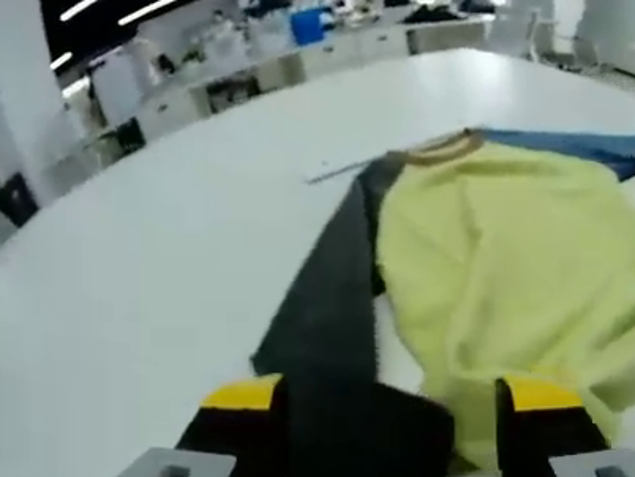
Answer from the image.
Prompt: what is the distance from camera to the point at (136,48) minus the distance to the dark grey sleeve at (338,389)
Response: approximately 115.5 inches

Prompt: what is the distance from camera to the thin pale strip at (338,168) minus the distance to the point at (188,256)
Response: approximately 2.3 inches

Prompt: what is the distance from camera to the point at (218,89) minus the distance to the point at (390,75)
Response: approximately 127.9 inches

Prompt: what is the distance from camera to the point at (406,89) minus the distance to the point at (586,375)
Response: approximately 20.2 inches

Prompt: What depth would a depth sensor at the camera report for the point at (155,7)?
Response: approximately 179.1 inches

Prompt: Judging from the image, how far is the point at (390,75) from the thin pale strip at (338,168)?
Response: approximately 20.0 inches

Prompt: How far is the point at (136,48) to the dark grey sleeve at (338,389)?
Response: approximately 172.0 inches

